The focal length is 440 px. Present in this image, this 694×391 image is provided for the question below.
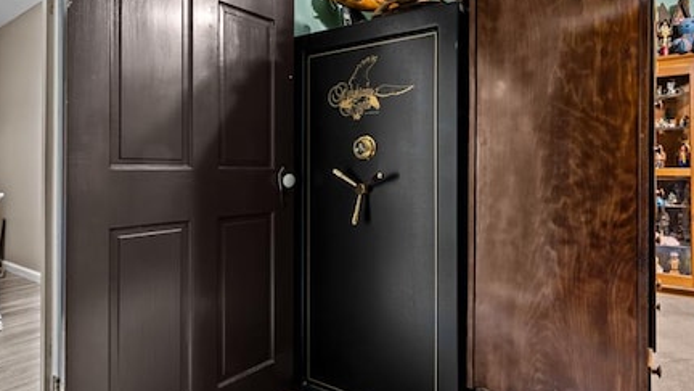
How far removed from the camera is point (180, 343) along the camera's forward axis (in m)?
1.54

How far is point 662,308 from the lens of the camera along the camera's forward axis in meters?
3.09

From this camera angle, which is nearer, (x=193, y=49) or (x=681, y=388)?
(x=193, y=49)

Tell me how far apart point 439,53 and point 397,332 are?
103cm

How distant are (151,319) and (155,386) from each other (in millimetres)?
219

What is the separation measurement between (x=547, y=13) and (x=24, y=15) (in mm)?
5372

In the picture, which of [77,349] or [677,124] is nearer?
[77,349]

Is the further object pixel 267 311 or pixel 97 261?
pixel 267 311

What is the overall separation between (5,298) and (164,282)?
3299 mm

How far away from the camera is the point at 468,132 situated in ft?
4.89

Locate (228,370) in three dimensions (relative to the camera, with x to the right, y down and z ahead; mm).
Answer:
(-435, 651, 1703)

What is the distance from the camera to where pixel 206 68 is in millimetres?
1566

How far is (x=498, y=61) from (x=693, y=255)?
304 cm

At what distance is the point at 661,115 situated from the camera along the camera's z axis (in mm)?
3516

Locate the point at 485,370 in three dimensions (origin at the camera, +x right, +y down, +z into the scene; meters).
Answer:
(0.47, 0.58, 1.47)

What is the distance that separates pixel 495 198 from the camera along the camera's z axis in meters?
1.42

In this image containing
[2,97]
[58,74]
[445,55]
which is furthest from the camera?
[2,97]

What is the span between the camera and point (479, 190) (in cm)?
145

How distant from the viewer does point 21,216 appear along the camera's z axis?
15.9 feet

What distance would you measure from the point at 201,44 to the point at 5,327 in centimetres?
275

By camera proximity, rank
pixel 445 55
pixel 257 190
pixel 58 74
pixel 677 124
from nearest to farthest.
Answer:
pixel 58 74 < pixel 445 55 < pixel 257 190 < pixel 677 124

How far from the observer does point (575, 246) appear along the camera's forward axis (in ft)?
4.17

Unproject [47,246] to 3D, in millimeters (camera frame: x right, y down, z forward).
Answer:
(-836, 141, 1294)
